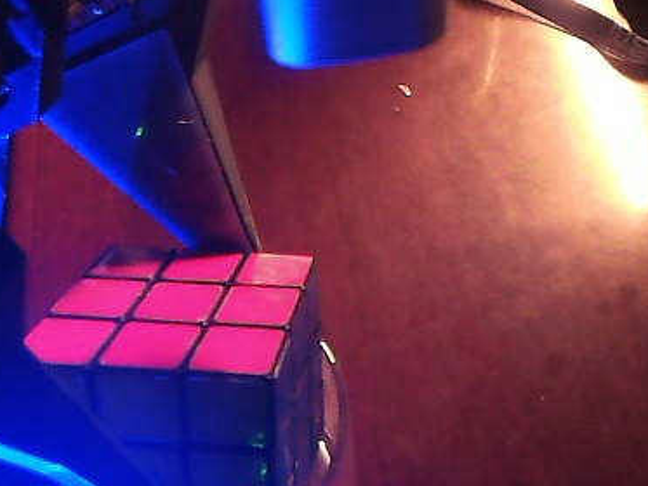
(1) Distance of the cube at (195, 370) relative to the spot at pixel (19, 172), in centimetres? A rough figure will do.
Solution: 25
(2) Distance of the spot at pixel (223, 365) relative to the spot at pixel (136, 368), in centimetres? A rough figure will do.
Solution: 2
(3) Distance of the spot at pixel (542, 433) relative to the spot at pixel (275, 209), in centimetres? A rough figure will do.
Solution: 15
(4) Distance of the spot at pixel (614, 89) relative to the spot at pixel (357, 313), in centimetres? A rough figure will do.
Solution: 17
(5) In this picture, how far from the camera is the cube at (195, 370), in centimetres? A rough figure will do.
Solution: 17
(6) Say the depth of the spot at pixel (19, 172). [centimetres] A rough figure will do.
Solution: 38
